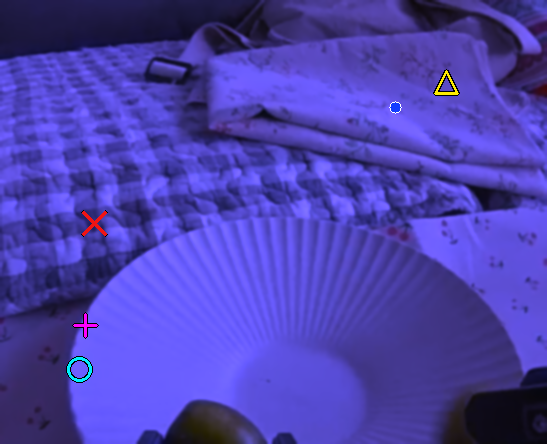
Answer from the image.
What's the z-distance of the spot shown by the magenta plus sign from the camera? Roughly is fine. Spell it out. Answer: Twenty-two centimetres.
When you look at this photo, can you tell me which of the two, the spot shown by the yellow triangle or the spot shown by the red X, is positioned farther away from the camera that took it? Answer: The spot shown by the yellow triangle.
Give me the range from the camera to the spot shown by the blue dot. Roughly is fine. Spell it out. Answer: Forty-eight centimetres.
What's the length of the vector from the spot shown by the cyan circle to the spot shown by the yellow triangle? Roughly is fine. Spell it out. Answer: Forty-six centimetres.
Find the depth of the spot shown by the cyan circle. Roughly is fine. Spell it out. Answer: Twenty centimetres.
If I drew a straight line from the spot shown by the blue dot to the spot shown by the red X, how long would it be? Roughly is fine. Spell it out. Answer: Thirty-one centimetres.
